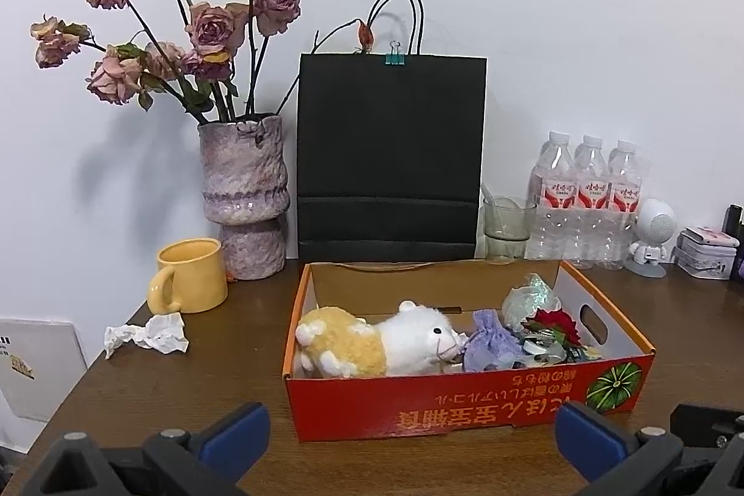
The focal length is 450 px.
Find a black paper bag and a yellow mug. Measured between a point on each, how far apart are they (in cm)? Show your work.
Black paper bag: at (389, 157), depth ~ 58.6 cm
Yellow mug: at (188, 277), depth ~ 53.1 cm
Offset across the image ~ 30.7 cm
Depth offset = 58.6 - 53.1 = 5.5 cm
Total distance = sqrt(offset across the image**2 + depth offset**2) = sqrt(30.7**2 + 5.5**2) = 31.2 cm
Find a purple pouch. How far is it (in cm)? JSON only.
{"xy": [492, 347], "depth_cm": 46.7}
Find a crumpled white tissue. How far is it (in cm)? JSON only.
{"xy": [145, 334], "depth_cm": 47.1}
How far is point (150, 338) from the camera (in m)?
0.469
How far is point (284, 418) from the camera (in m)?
0.389
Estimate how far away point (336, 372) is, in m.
0.334
